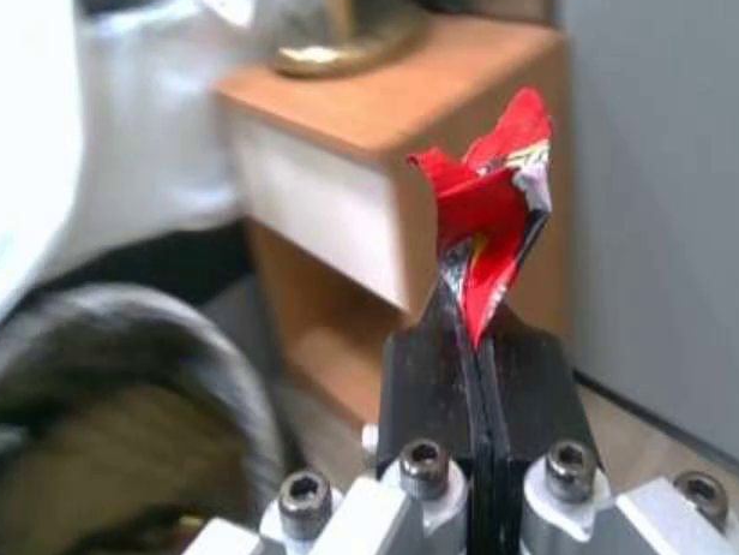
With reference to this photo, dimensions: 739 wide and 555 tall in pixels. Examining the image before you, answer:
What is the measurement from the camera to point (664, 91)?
0.674 metres

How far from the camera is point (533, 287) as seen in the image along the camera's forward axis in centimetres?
82.3

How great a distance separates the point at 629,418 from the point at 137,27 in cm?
84.0

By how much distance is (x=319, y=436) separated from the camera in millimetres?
996

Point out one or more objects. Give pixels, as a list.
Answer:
- small red wrapper [487,214]

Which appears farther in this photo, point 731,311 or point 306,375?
point 306,375

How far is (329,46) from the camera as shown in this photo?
0.787 meters

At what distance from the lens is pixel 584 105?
30.27 inches

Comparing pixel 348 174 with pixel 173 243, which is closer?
pixel 348 174

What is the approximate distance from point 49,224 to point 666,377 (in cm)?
83.4

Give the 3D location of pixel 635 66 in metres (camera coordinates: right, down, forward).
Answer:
(0.322, -0.191, 0.691)

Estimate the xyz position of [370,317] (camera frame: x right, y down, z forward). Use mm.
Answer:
(3, 57, 1088)

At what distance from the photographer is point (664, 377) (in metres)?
0.838

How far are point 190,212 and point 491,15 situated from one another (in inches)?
19.22

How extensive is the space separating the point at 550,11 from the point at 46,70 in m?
0.605

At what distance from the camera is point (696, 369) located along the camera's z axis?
789 millimetres

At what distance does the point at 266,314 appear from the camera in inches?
40.74
